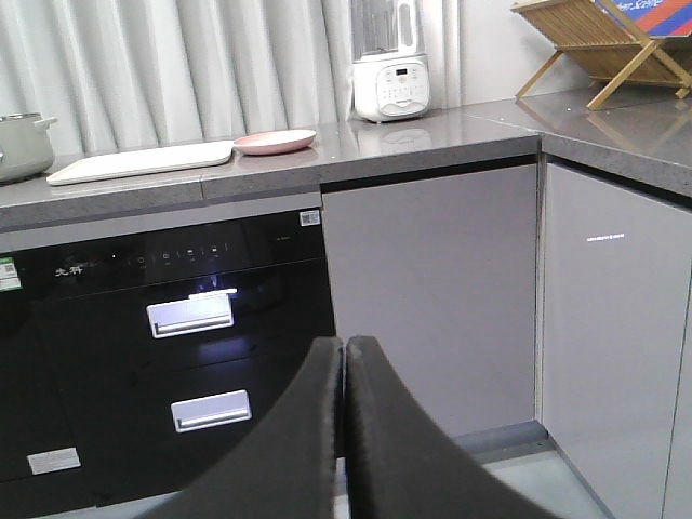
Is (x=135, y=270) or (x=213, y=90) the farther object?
(x=213, y=90)

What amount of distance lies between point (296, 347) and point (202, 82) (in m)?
0.88

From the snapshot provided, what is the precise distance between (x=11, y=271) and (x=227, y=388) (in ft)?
1.63

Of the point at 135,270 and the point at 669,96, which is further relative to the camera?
the point at 669,96

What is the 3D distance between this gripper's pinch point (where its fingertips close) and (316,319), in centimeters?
106.6

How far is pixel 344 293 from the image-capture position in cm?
116.1

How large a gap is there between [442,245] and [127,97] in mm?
1034

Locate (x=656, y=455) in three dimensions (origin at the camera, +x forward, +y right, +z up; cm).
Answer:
(91.1, 52.2, -35.5)

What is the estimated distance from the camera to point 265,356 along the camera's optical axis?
1.20 m

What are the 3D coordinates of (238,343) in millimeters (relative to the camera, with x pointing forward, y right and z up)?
(1176, -237, -216)

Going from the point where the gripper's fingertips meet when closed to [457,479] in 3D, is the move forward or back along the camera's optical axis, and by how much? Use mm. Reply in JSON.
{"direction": "back", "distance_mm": 54}

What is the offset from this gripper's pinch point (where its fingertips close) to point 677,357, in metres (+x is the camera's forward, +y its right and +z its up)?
(0.688, 0.493, -0.138)

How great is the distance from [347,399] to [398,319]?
1110 millimetres

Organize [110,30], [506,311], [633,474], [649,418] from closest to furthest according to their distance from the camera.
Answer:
[649,418]
[633,474]
[506,311]
[110,30]

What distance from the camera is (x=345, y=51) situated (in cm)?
162.1

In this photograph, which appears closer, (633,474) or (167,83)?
(633,474)

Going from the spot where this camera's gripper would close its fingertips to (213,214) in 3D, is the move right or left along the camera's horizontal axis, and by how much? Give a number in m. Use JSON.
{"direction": "left", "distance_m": 0.266}

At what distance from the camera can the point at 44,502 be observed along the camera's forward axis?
122.7cm

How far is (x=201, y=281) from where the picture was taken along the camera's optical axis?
1.12m

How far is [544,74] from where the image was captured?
5.585 feet

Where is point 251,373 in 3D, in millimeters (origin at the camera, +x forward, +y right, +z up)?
(1205, -213, -289)

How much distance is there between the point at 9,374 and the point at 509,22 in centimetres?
162.2

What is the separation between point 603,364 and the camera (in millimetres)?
1022

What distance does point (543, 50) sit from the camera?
170.3 centimetres

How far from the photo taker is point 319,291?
1.15 m

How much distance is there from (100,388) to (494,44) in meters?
1.45

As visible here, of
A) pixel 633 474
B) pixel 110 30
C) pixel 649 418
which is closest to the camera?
pixel 649 418
